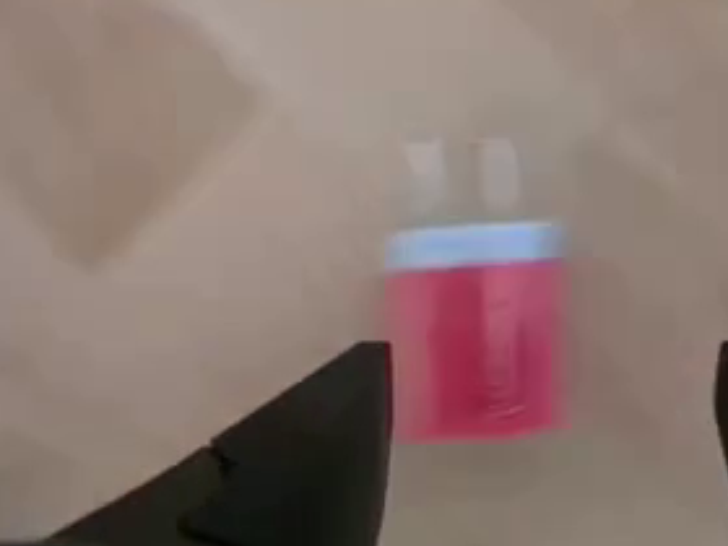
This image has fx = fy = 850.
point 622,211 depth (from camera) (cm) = 16.2
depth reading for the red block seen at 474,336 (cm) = 13.7
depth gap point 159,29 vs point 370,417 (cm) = 8.0
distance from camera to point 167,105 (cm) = 17.0
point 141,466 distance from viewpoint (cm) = 16.9
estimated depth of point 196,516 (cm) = 6.5
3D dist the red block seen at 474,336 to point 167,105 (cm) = 7.8
